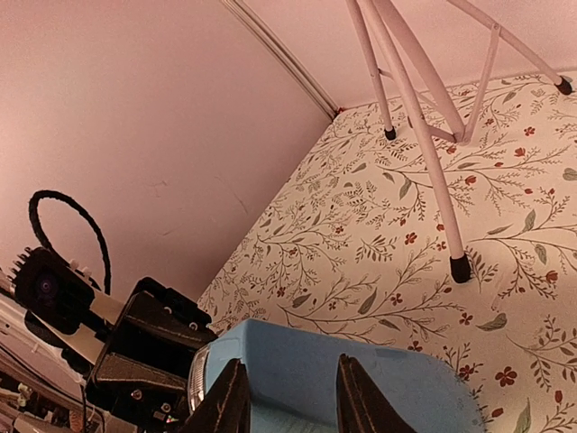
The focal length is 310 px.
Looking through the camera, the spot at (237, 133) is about 27.6 inches away.
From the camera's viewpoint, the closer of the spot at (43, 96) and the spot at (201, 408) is the spot at (201, 408).
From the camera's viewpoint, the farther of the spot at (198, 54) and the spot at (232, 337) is the spot at (198, 54).
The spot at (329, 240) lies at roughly 16.9 inches from the camera.
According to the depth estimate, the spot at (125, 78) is 21.5 inches from the camera.
